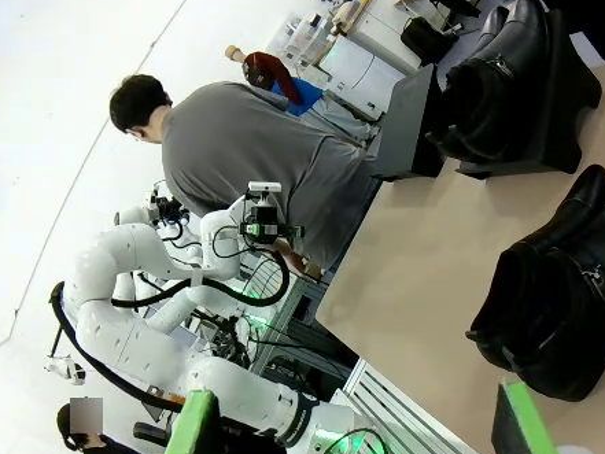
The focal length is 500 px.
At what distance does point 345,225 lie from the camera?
146.3 centimetres

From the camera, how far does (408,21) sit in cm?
322.6

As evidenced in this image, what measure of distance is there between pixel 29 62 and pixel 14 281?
59.72 inches

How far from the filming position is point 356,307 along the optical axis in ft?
3.40

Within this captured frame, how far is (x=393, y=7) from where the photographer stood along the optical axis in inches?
125.52

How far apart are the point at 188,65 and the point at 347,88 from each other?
3.610ft

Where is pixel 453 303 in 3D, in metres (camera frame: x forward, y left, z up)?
(0.721, -0.228, -0.115)

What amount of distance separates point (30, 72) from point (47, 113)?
0.33m

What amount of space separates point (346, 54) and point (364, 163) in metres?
2.00

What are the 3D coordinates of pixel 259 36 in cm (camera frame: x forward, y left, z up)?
(334.5, 31.4, 135.1)

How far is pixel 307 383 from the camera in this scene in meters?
2.25

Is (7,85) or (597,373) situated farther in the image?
(7,85)

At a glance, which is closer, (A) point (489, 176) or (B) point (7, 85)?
(A) point (489, 176)

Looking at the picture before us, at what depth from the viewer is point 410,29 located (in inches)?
123.97

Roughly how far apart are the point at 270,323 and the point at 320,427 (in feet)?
3.63

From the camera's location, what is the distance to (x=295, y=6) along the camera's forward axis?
11.028ft

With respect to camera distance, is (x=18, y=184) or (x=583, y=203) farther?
(x=18, y=184)

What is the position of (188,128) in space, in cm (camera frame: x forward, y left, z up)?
(148.3, 35.1, 30.5)

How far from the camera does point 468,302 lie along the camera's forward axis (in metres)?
0.69

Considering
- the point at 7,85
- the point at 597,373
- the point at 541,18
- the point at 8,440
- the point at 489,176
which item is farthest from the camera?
the point at 7,85

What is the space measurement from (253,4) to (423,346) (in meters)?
3.15

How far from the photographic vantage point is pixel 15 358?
3.13 metres

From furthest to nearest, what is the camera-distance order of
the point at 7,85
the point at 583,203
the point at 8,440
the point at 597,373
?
the point at 7,85
the point at 8,440
the point at 583,203
the point at 597,373
